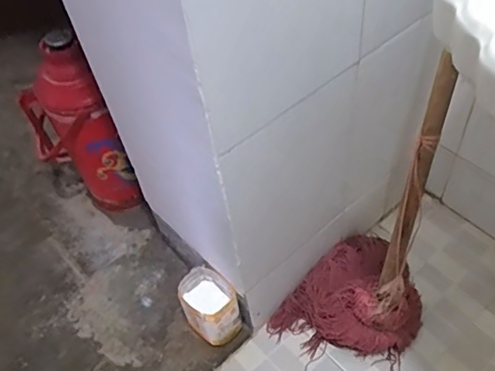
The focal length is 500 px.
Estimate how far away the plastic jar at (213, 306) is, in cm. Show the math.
Endpoints: (183, 277), (238, 333)
Physical span ≈ 14.4 cm
Span in pixels = √((238 - 183)² + (333 - 277)²) = 78 px
Depth = focal length × physical span / span in pixels = 500 × 14.4 / 78 = 92.3 cm
